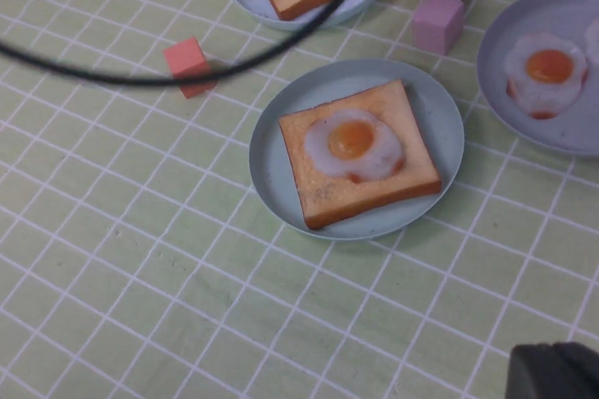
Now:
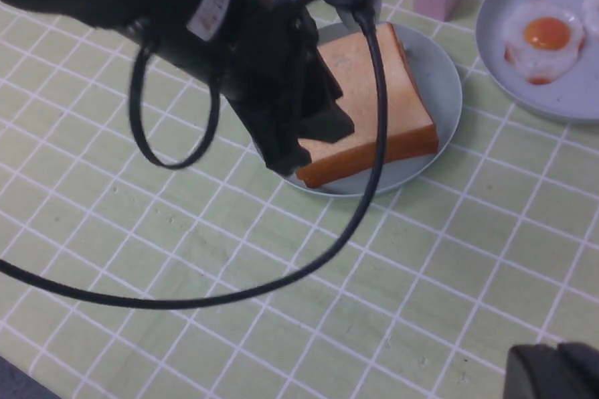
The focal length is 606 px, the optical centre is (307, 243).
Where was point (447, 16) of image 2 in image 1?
[447, 50]
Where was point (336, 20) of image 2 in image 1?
[335, 57]
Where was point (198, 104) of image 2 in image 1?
[200, 144]
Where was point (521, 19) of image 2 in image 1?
[523, 51]
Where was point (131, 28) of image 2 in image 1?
moved
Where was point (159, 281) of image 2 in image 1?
[162, 326]
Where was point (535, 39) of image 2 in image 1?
[538, 72]
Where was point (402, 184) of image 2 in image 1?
[407, 224]
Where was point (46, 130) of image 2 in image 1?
[48, 173]
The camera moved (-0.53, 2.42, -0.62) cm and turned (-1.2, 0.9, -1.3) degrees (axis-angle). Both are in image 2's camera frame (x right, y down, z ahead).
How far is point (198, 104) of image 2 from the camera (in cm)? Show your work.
In image 1: (200, 144)
Lens distortion: small
With the camera's turn undone = (200, 144) rotated by (1.2, -0.9, 1.3) degrees = (192, 128)
Parallax in y = 128 - 104 = 24 px
Pixels from centre = 128 - 243 = -115 px
Depth = (focal length × move down - pixels from centre × move ahead) / parallax = (606 × 2.42 - (-115) × (-0.62)) / 24 = (1466.52 - 71.3) / 24 = 1395.22 / 24 = 58.1 cm
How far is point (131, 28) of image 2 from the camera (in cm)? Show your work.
In image 1: it moved, so can't triangulate
Estimated depth ≈ 30.5 cm
